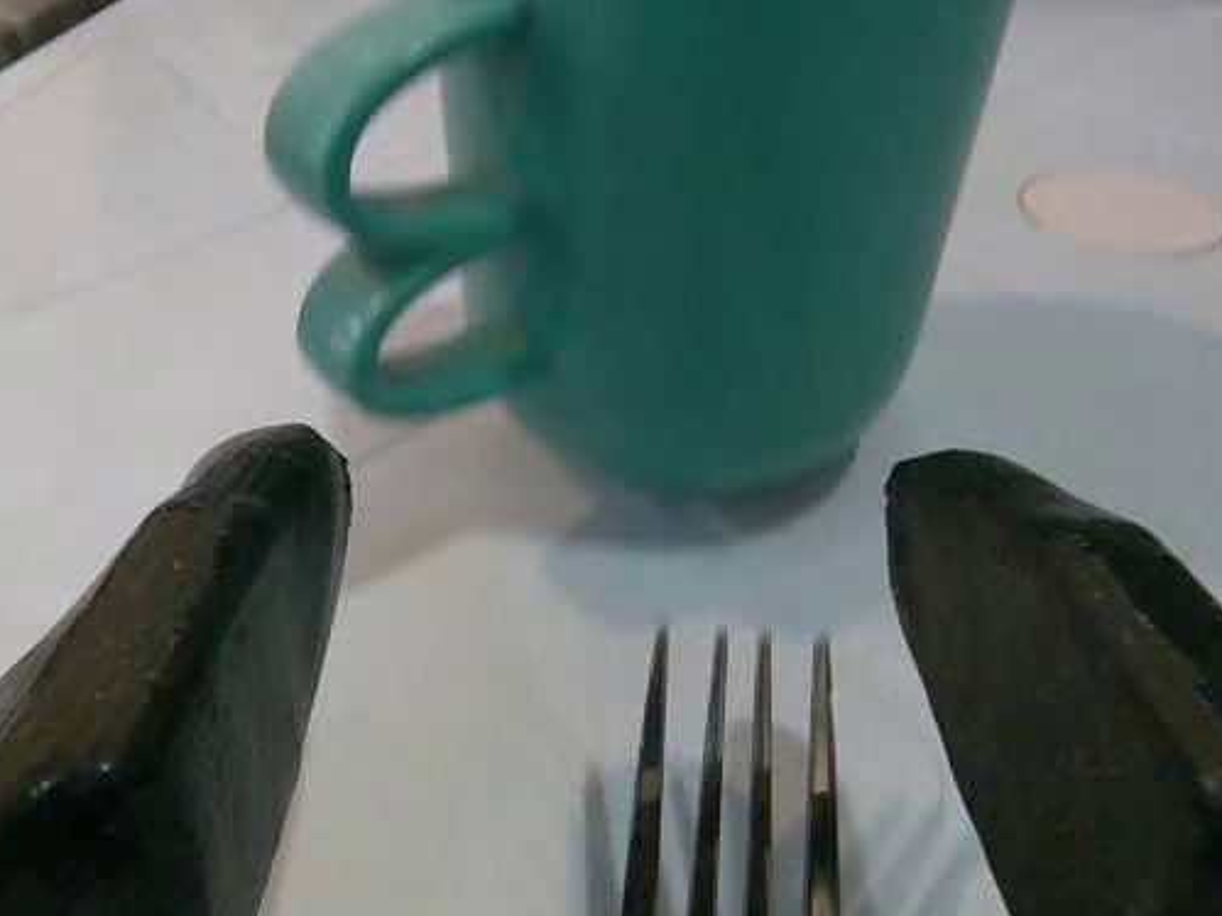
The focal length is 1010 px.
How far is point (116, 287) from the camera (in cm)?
25.1
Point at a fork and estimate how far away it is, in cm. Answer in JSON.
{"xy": [760, 882], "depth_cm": 12.0}
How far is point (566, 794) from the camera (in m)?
0.132
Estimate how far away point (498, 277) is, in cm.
14.6
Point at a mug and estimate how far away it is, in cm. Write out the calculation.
Pixel: (721, 157)
Endpoints: (343, 25), (955, 194)
Size in the image = √((955 - 343)² + (194 - 25)²) = 635 px
True size ≈ 8.7 cm
Depth = focal length · true size / size in the image = 1010 · 8.7 / 635 = 13.8 cm
